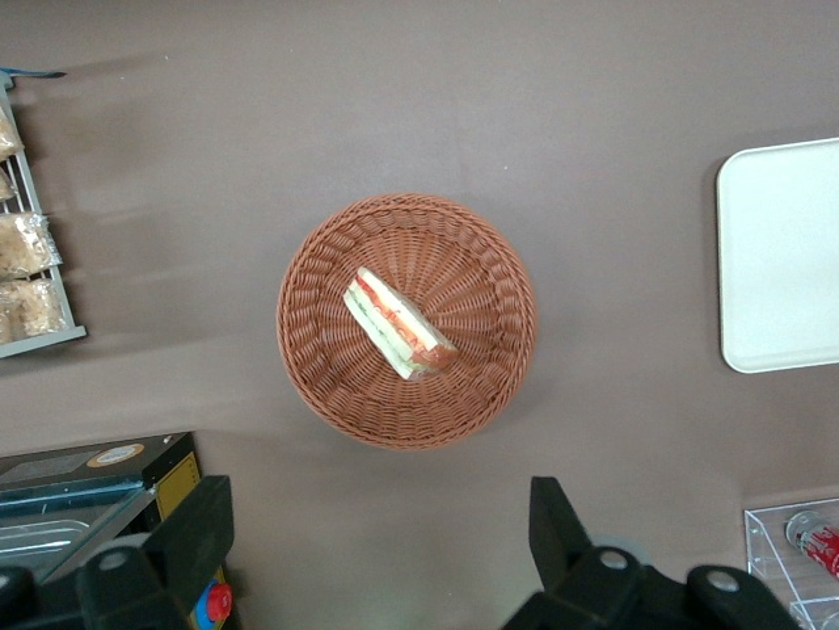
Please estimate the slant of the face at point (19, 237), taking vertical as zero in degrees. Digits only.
73

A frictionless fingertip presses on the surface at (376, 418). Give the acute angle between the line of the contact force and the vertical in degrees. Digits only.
52

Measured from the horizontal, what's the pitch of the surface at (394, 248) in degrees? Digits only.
1

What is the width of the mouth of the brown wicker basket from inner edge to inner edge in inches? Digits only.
11

